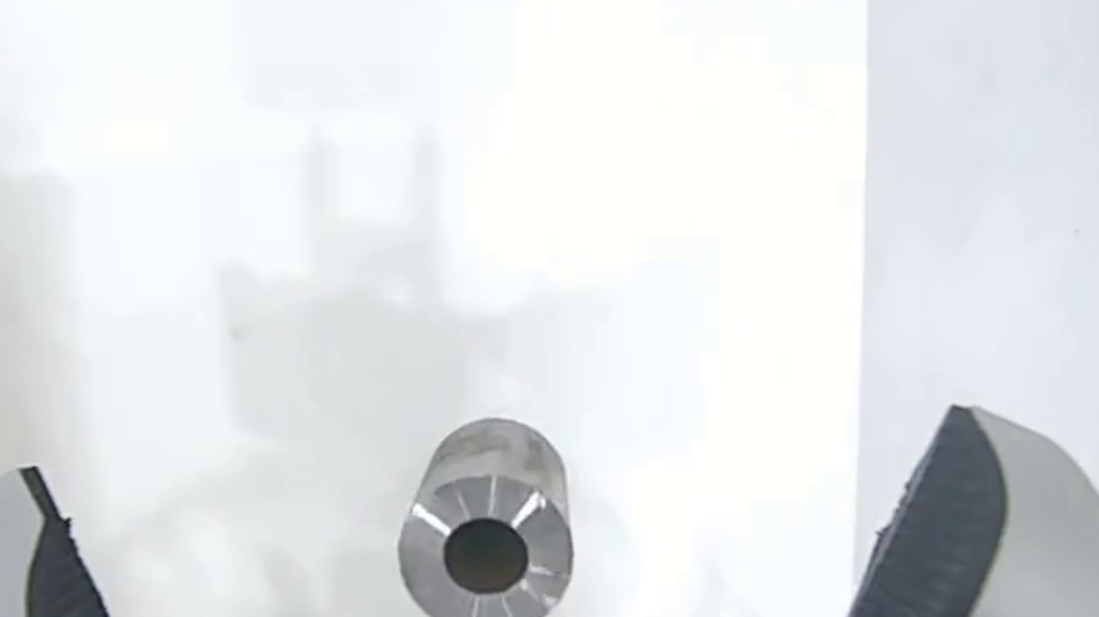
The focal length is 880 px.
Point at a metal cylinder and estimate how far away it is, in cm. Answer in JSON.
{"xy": [485, 532], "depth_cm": 19.1}
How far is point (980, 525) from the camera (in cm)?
8.9
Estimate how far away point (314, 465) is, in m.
0.238
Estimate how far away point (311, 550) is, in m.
0.245
